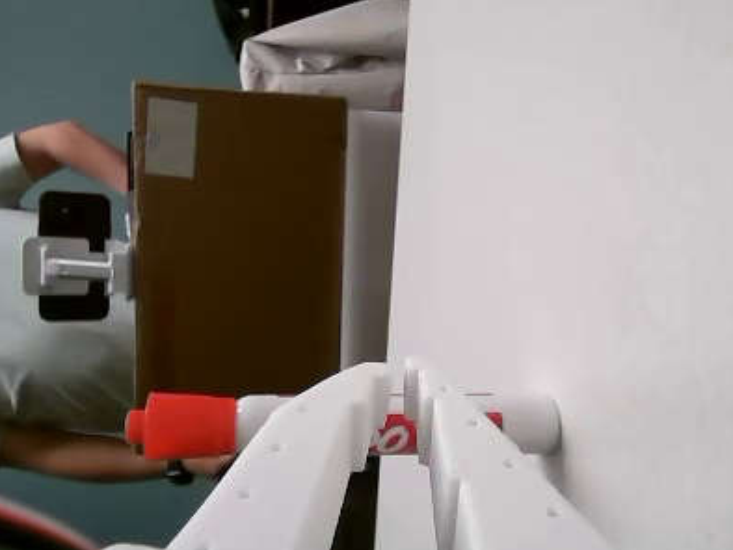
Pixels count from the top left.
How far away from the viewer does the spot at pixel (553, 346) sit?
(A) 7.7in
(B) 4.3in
A
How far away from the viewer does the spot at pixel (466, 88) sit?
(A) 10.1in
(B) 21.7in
A
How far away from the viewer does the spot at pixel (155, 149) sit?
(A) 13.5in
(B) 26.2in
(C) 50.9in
B
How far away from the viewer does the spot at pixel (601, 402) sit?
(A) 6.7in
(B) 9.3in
A
